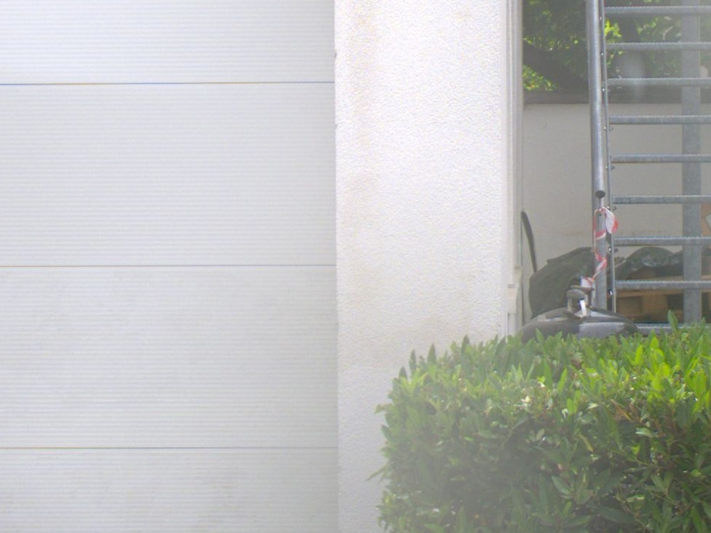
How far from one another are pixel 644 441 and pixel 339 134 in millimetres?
2927

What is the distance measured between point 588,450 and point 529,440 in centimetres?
13

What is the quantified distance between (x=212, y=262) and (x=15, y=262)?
66 centimetres

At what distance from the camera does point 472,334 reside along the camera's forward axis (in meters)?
7.76

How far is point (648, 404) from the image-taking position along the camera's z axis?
5.92 metres

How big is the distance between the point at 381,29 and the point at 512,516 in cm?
230

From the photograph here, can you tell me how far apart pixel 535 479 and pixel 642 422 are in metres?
0.28

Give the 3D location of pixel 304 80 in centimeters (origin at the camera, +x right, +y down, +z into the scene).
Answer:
(-17, -62, 848)

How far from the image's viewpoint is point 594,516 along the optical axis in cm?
577

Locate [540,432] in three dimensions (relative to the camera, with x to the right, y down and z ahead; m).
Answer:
(0.42, 0.37, 5.78)

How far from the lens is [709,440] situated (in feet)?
18.8

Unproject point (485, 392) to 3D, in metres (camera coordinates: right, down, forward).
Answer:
(0.32, 0.31, 6.24)

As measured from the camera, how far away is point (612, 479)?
19.0 ft

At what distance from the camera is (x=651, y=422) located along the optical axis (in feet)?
19.0

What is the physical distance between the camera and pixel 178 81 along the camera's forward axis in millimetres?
8552

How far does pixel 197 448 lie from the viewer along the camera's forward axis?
8632mm

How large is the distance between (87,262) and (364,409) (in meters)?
1.27

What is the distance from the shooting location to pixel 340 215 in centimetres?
851
